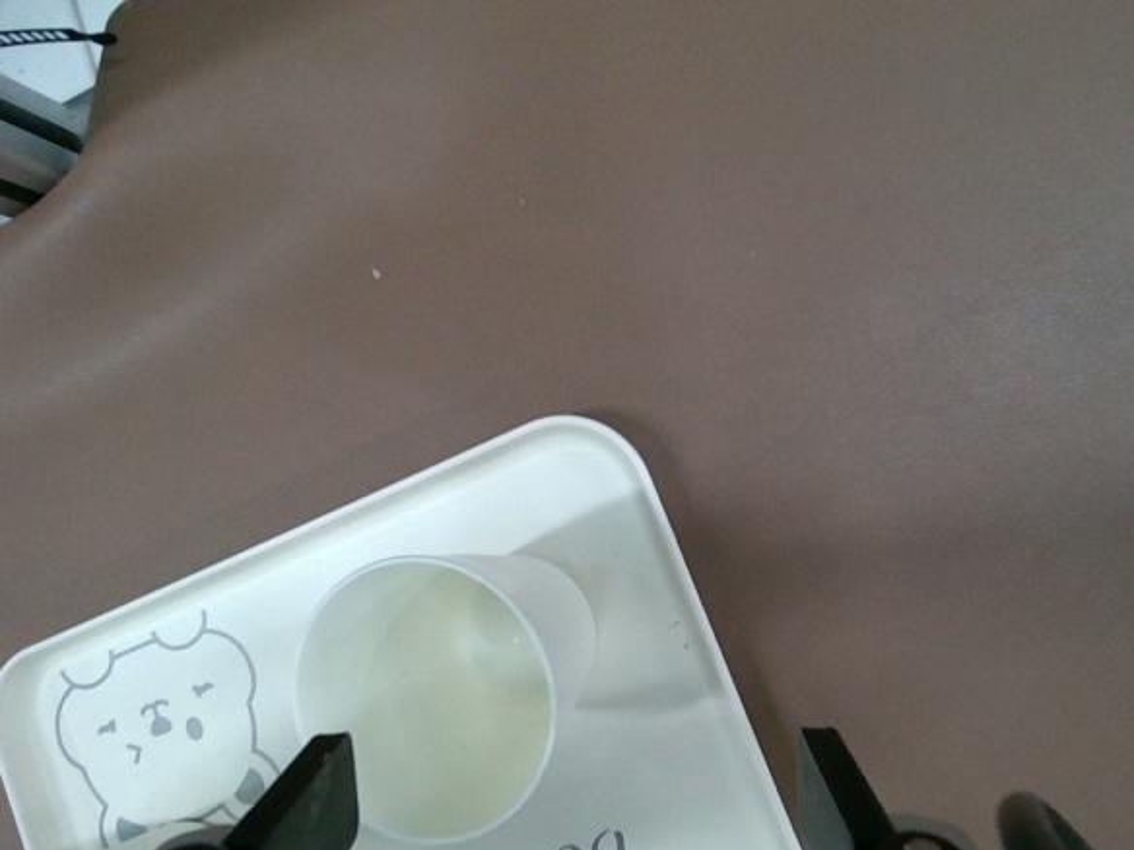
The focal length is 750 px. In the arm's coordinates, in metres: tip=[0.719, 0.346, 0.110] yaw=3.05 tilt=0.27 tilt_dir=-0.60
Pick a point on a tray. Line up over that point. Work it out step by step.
Tray: pixel (653, 825)
Going straight down, the gripper lands at: (664, 639)
Gap right in the picture ≈ -0.006 m
Gap up in the picture ≈ -0.068 m
Picture right, in the arm's axes = (cos(yaw), sin(yaw)) = (cos(3.05), sin(3.05)) = (-0.996, 0.091)
Picture up, in the arm's axes = (-sin(yaw), cos(yaw)) = (-0.091, -0.996)
Move = gap right × picture right + gap up × picture up = -0.006 × (-0.996, 0.091) + (-0.068) × (-0.091, -0.996) = (0.012, 0.067) m
Target = tip + move = (0.719, 0.346) + (0.012, 0.067) = (0.731, 0.413) m
Length of the move = √(0.012² + 0.067²) = 0.068 m
Already lined up (within 0.02 m)? 0.068 ≥ 0.02, so no
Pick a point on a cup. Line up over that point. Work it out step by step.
Cup: pixel (451, 660)
Going straight down, the gripper lands at: (664, 639)
Gap right in the picture ≈ -0.083 m
Gap up in the picture ≈ -0.012 m
Picture right, in the arm's axes = (cos(yaw), sin(yaw)) = (cos(3.05), sin(3.05)) = (-0.996, 0.091)
Picture up, in the arm's axes = (-sin(yaw), cos(yaw)) = (-0.091, -0.996)
Move = gap right × picture right + gap up × picture up = -0.083 × (-0.996, 0.091) + (-0.012) × (-0.091, -0.996) = (0.084, 0.004) m
Target = tip + move = (0.719, 0.346) + (0.084, 0.004) = (0.803, 0.350) m
Length of the move = √(0.084² + 0.004²) = 0.084 m
Already lined up (within 0.02 m)? 0.084 ≥ 0.02, so no
